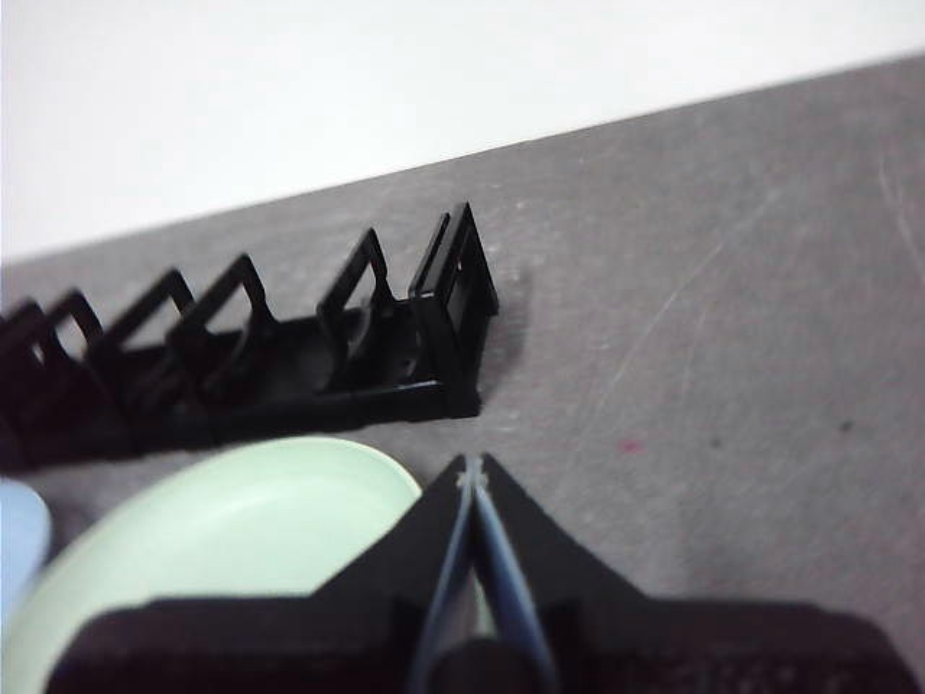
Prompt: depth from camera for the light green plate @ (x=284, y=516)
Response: Approx. 32.8 centimeters

